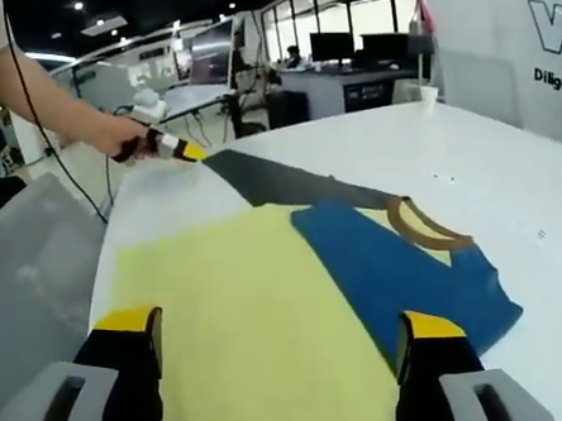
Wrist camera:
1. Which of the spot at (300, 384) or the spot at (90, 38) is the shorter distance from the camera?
the spot at (300, 384)
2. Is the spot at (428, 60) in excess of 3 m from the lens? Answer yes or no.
no
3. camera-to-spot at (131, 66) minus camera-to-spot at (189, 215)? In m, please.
approx. 3.96 m
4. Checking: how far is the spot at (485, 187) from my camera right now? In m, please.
approx. 0.38 m
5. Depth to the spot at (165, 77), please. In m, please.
approx. 4.74 m
